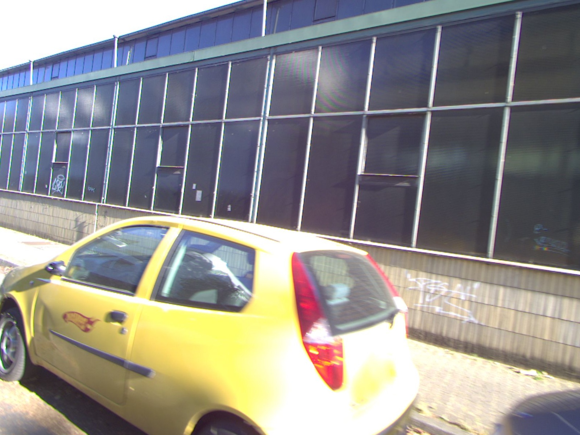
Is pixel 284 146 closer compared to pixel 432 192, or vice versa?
pixel 432 192

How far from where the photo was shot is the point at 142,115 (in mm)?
8676

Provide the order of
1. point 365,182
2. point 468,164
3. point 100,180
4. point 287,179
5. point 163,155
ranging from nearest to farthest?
point 468,164, point 365,182, point 287,179, point 163,155, point 100,180

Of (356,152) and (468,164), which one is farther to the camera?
(356,152)

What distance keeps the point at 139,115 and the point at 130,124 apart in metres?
0.42

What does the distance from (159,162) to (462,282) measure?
6.76 m

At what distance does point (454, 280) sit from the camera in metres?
4.58

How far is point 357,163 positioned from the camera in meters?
5.57

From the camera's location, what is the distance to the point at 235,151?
23.2 ft

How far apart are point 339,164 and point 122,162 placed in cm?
598

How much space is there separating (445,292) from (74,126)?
1075cm

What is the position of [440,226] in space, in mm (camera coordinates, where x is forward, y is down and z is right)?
(4758, 115, 2050)

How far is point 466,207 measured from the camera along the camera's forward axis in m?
4.62

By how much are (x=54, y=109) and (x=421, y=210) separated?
453 inches

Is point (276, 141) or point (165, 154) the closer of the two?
point (276, 141)

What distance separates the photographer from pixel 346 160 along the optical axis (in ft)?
18.5

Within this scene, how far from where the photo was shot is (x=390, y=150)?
17.5ft

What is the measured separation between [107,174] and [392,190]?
7.51 meters

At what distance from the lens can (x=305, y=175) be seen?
6.09 metres

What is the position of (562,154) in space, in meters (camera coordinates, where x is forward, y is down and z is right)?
(4.11, -0.72, 3.23)

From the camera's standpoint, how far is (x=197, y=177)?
7.53m

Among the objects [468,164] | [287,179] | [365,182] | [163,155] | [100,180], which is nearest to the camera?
[468,164]

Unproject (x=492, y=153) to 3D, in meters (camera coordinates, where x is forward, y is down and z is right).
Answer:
(4.50, -0.79, 2.60)
